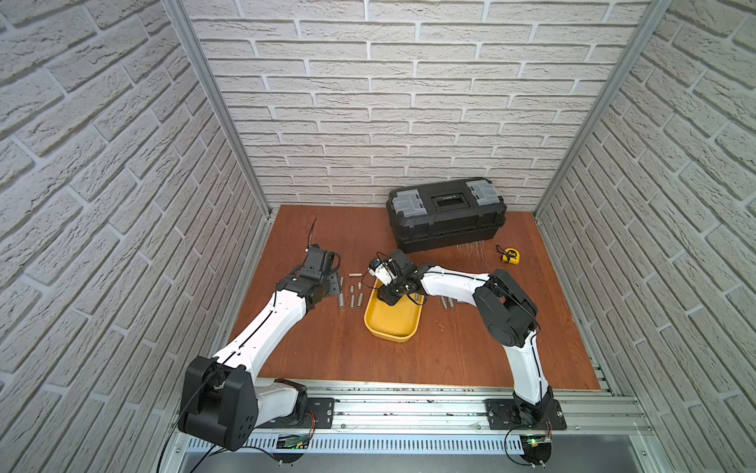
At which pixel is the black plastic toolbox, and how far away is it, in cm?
(436, 215), 98.5 cm
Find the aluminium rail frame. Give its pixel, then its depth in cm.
(403, 427), 74.6 cm
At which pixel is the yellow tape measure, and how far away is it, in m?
(511, 256), 1.061 m
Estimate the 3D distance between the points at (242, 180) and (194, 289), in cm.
45.5
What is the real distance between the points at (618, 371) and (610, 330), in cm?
11.8
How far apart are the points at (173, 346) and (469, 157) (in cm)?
109.3
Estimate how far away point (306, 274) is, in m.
0.656
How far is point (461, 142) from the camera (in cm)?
102.4
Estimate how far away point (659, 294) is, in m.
0.708
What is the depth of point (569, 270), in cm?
106.5
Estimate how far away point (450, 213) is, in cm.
99.5
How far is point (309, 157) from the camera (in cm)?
107.5
